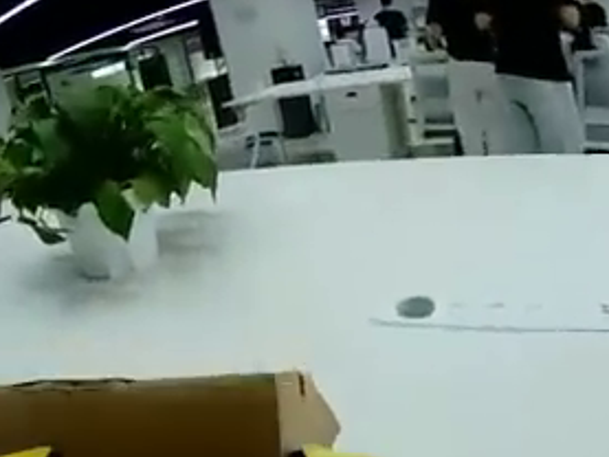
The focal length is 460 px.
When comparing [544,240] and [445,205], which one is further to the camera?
[445,205]

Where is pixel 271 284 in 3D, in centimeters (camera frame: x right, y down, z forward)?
(-4.0, 6.8, 56.5)

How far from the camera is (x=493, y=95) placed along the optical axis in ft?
8.110

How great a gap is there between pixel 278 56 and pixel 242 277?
5266 millimetres

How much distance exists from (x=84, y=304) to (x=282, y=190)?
1.535 ft

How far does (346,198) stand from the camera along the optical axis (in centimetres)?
82.3

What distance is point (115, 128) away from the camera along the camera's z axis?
0.560 m

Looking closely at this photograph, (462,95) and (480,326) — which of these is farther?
(462,95)

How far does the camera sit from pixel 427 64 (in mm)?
2777

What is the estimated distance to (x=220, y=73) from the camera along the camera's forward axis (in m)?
5.622

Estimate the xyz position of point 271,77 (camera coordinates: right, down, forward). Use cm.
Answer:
(-32.0, -174.8, 520.9)

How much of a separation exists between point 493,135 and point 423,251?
231.2 centimetres

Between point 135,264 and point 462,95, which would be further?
point 462,95

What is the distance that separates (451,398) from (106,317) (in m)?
0.426

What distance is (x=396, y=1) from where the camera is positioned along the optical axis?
215.76 inches

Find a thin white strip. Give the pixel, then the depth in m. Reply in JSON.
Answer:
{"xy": [511, 317], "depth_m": 0.423}

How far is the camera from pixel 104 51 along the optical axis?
5.117 meters

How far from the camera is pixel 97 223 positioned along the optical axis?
0.610 m
